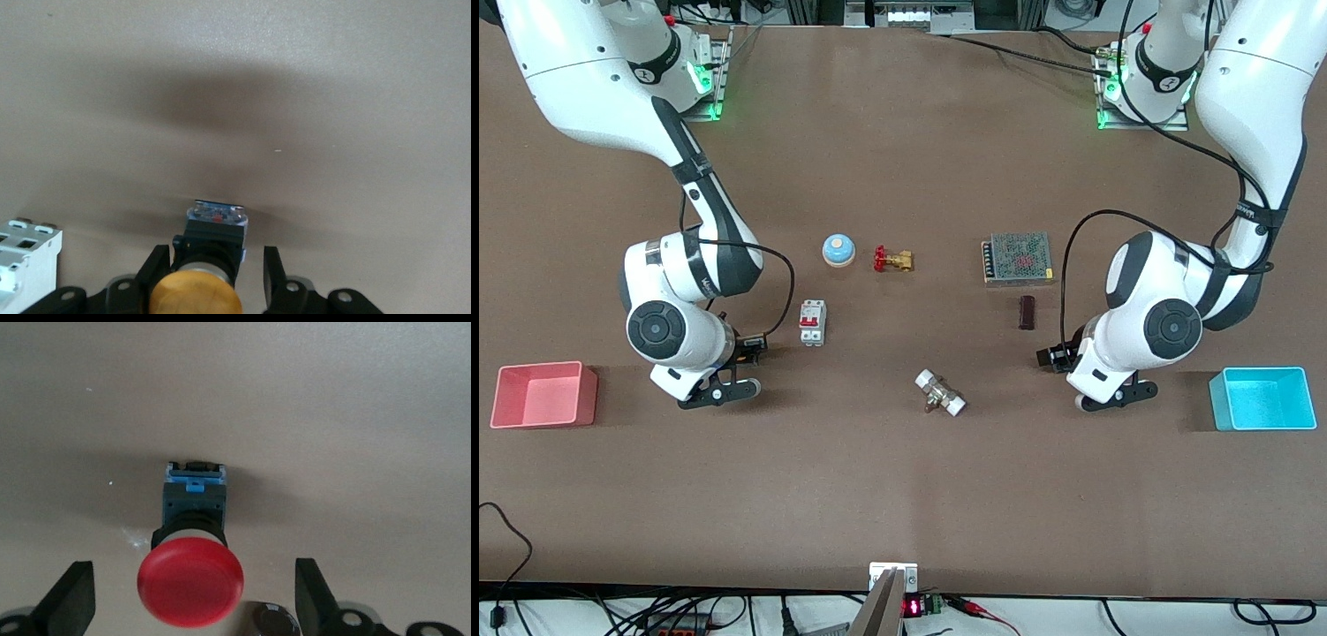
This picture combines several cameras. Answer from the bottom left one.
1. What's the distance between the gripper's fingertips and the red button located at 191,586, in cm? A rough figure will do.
From the end effector fingertips to the red button located at 191,586 it is 3cm.
